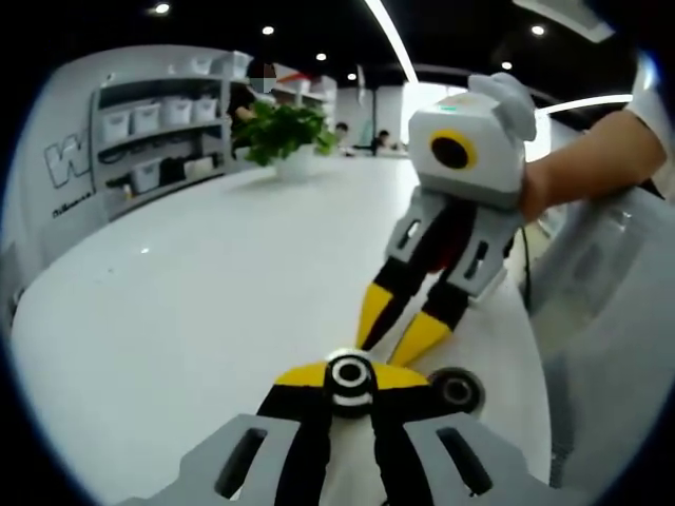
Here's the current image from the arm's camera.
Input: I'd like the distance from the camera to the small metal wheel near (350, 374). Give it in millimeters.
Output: 115 mm
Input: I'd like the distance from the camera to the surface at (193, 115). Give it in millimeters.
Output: 1452 mm
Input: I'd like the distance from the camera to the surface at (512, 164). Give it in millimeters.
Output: 89 mm
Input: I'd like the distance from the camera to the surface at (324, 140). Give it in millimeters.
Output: 688 mm
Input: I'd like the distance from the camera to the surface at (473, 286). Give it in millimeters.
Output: 113 mm
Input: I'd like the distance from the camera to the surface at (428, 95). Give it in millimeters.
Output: 3858 mm
